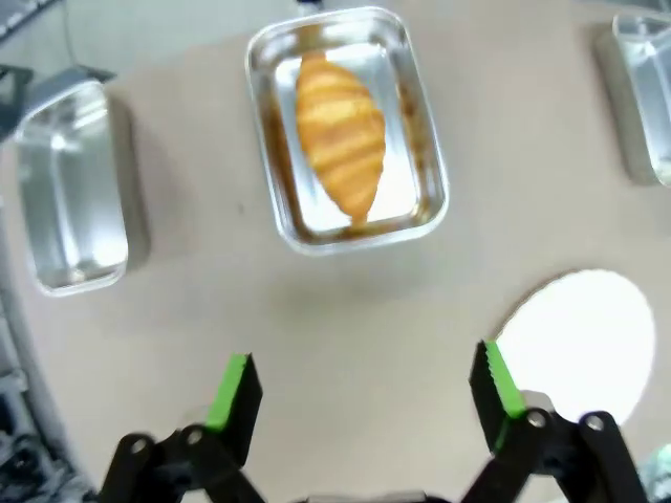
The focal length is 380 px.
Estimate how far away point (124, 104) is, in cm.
31.7
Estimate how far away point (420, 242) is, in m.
0.327
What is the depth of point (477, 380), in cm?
12.3
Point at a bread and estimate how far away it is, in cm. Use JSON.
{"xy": [339, 135], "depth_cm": 27.5}
